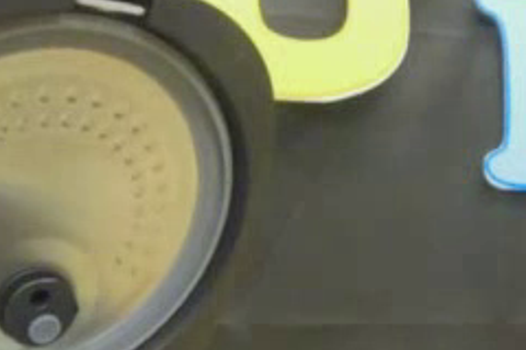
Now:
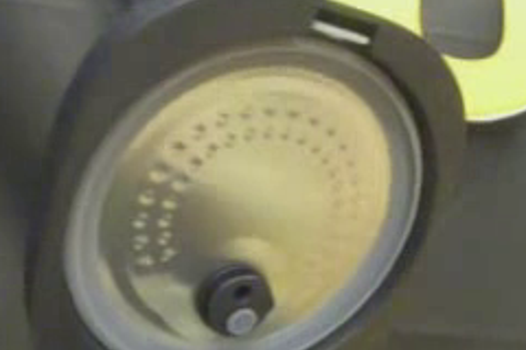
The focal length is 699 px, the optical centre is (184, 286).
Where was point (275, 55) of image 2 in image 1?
[41, 35]
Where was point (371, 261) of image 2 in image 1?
[187, 252]
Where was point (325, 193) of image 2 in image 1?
[123, 182]
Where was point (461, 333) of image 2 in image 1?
[327, 322]
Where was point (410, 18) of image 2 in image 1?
out of view
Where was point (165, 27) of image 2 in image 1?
out of view
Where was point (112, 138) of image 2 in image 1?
out of view
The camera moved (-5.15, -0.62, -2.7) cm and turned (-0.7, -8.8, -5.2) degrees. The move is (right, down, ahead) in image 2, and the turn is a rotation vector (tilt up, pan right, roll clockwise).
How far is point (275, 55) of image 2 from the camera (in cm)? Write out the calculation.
In image 1: (41, 35)
Lens distortion: too large to triangulate
Depth ≈ 31.5 cm
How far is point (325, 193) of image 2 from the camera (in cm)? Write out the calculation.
In image 1: (123, 182)
Lens distortion: too large to triangulate
Depth ≈ 39.4 cm
